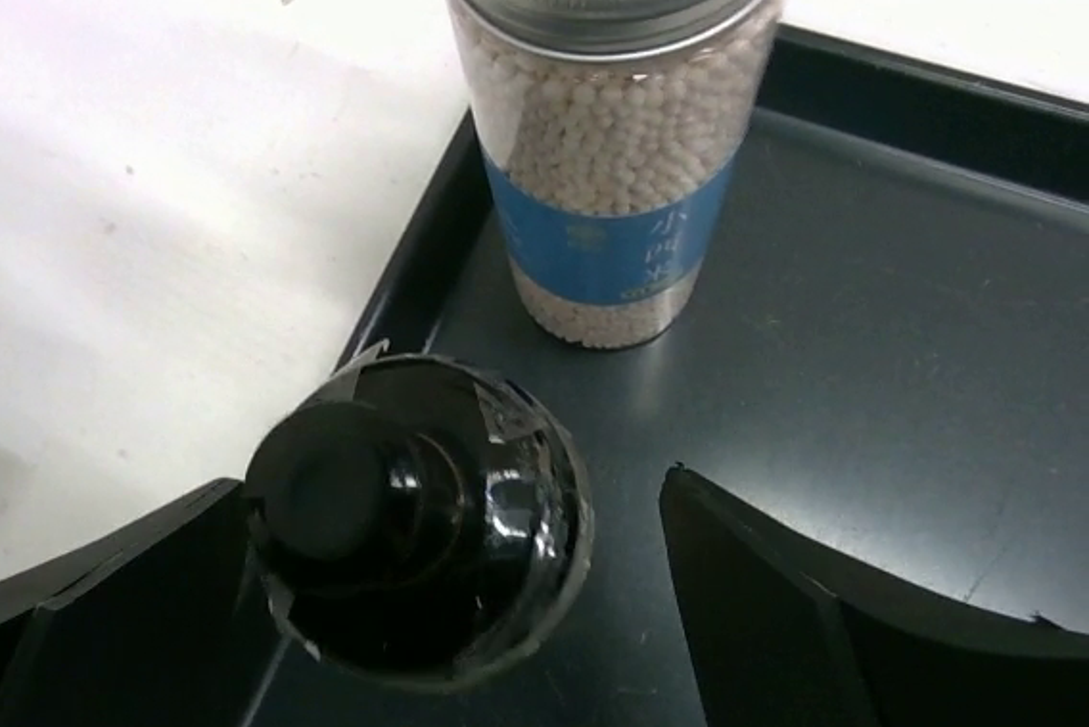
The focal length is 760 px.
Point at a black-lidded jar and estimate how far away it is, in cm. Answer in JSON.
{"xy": [415, 538], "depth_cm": 9.9}
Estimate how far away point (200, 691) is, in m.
0.124
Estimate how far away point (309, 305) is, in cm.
26.1
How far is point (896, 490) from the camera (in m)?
0.219
